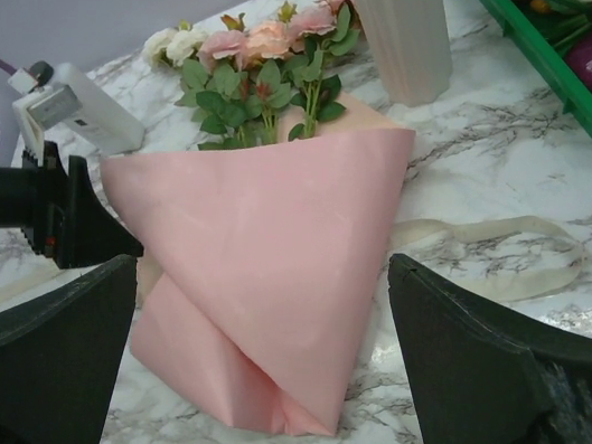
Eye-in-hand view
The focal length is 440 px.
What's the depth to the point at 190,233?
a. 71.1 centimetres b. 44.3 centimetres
b
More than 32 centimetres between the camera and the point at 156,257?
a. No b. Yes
b
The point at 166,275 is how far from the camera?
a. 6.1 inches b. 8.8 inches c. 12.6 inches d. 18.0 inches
d
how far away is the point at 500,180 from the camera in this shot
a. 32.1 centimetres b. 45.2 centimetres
b
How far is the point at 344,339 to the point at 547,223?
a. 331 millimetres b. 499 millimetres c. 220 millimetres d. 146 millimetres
c
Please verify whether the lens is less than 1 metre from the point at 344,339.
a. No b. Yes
b
